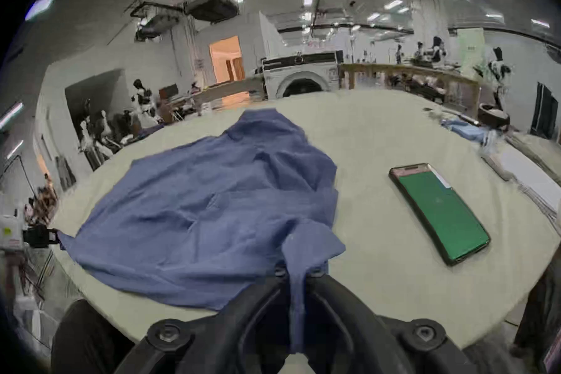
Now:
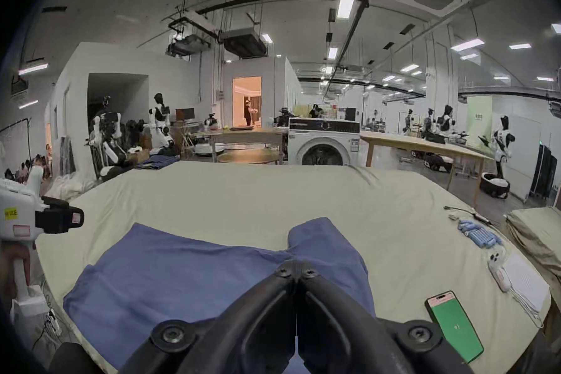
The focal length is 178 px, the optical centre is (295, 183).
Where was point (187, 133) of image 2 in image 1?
[174, 108]
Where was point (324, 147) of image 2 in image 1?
[304, 82]
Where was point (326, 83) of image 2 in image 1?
[308, 30]
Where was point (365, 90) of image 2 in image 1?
[351, 32]
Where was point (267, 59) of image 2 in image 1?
[240, 17]
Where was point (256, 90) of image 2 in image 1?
[236, 51]
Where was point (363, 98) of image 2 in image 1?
[351, 41]
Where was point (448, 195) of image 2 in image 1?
[430, 102]
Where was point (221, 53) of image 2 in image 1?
[191, 24]
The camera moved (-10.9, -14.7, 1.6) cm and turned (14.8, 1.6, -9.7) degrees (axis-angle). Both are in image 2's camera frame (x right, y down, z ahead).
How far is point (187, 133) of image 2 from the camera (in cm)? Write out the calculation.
Match in image 1: (174, 108)
Lens distortion: too large to triangulate
Estimated depth ≈ 391.9 cm
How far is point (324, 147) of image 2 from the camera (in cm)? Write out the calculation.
Match in image 1: (304, 82)
Lens distortion: too large to triangulate
Estimated depth ≈ 144.7 cm
